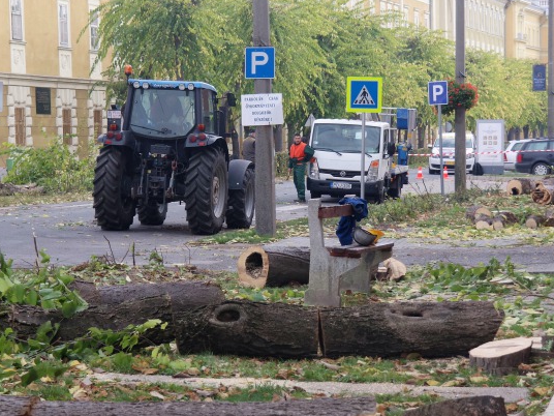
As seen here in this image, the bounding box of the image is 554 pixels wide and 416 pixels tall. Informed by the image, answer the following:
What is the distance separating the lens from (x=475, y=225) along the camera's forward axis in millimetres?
21417

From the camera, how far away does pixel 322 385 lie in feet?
26.3

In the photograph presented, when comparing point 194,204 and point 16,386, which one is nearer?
point 16,386

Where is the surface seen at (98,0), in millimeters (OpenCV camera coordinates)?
(-6730, -7823, 49796)

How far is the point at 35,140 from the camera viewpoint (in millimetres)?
45740

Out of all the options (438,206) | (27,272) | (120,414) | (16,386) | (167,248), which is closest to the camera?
(120,414)

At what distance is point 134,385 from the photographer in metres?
7.97

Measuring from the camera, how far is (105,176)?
20754 mm

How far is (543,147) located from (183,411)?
44578mm

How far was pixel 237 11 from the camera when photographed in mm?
45416

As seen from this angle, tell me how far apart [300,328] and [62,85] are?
39.3 meters

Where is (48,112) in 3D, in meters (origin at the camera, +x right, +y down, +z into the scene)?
(-7.99, -3.34, 46.06)

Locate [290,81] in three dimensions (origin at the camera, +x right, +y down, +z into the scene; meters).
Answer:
(0.48, -4.36, 45.38)

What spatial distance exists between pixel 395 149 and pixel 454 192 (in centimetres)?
309

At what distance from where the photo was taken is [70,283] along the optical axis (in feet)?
31.4

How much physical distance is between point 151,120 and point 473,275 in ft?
30.1

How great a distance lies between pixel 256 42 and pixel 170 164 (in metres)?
2.65

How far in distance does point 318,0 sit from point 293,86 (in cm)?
1095

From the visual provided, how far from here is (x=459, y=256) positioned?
16.6 metres

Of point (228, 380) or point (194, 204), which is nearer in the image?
point (228, 380)

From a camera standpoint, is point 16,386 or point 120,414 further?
point 16,386

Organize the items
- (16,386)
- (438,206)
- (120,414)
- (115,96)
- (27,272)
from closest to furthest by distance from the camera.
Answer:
(120,414) < (16,386) < (27,272) < (438,206) < (115,96)

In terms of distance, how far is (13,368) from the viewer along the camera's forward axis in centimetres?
780
